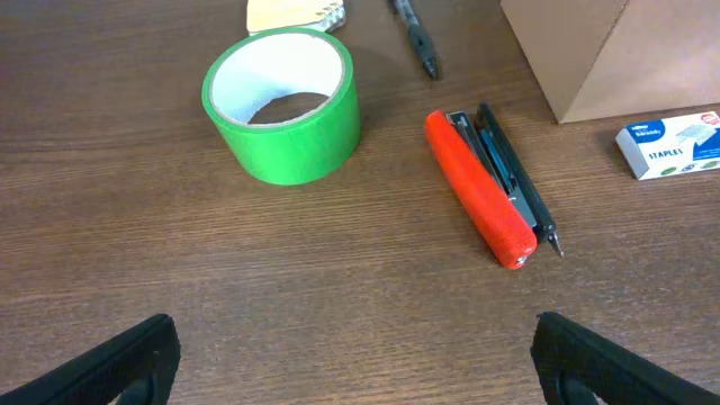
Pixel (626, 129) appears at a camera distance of 0.214 m.
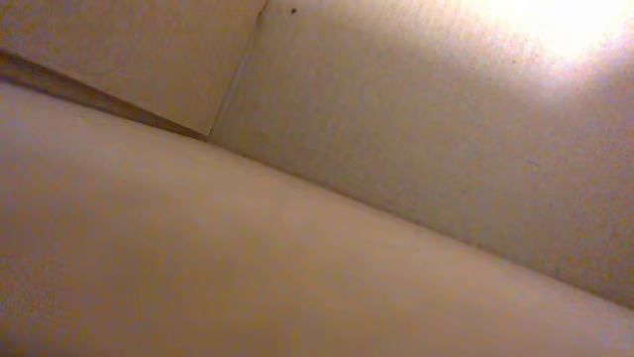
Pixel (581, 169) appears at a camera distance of 0.078 m.
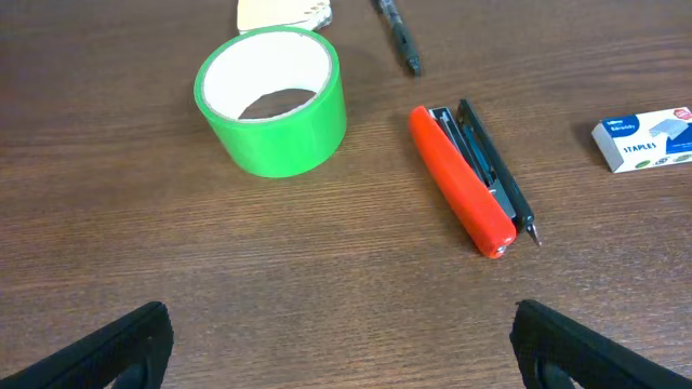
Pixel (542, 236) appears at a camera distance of 0.197 m.
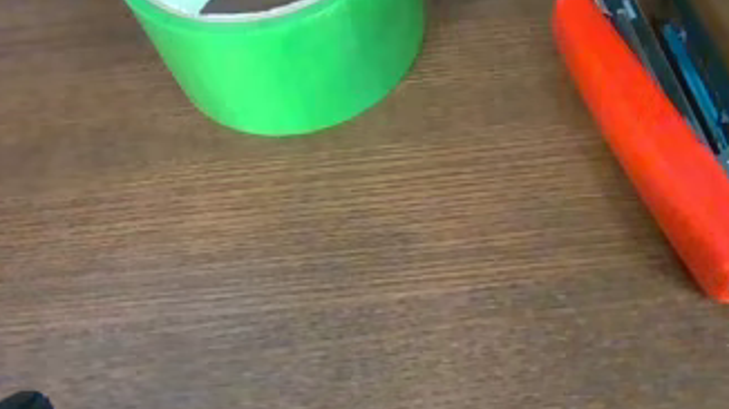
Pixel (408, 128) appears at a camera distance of 0.228 m.
